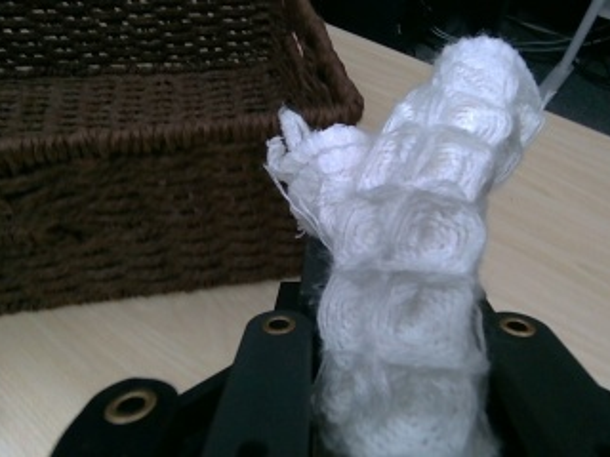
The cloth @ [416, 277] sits 6.7 centimetres from the camera.
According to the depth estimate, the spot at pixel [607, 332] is 24.2 centimetres from the camera.
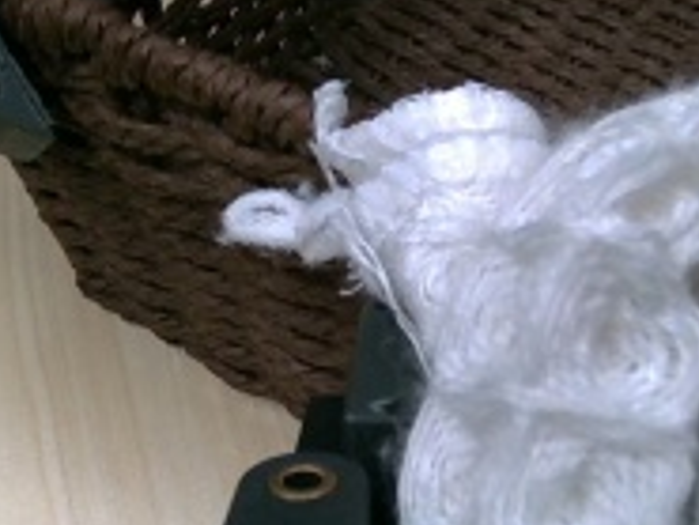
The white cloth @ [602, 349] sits 6.8 centimetres from the camera.
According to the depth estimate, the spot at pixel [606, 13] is 30.9 centimetres from the camera.
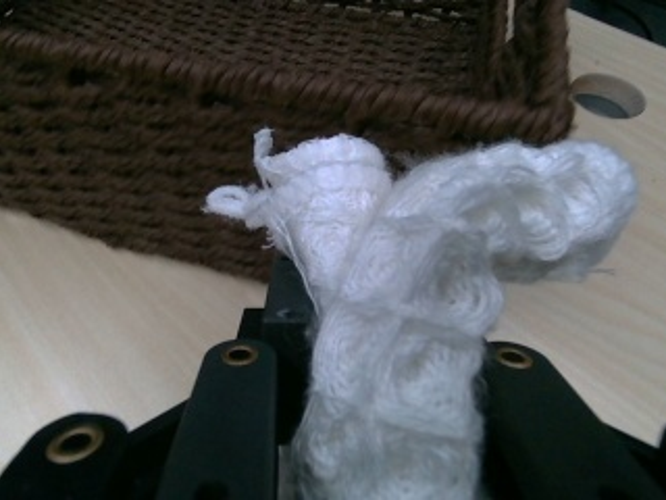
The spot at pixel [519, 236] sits 7.3 centimetres from the camera.
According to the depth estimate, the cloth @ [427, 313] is 7.1 centimetres from the camera.
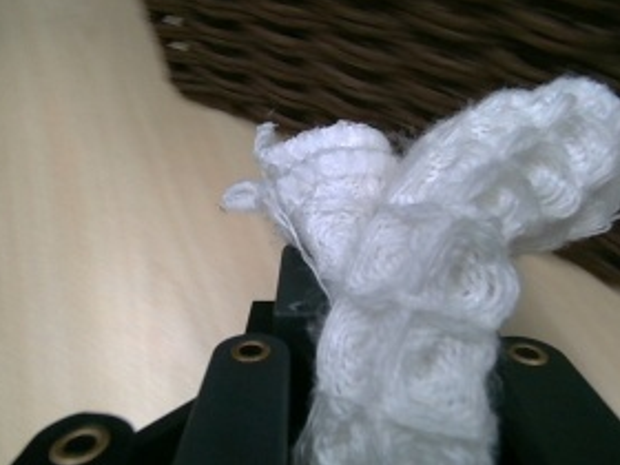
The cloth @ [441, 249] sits 7.1 centimetres from the camera.
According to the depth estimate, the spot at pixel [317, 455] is 6.8 centimetres from the camera.
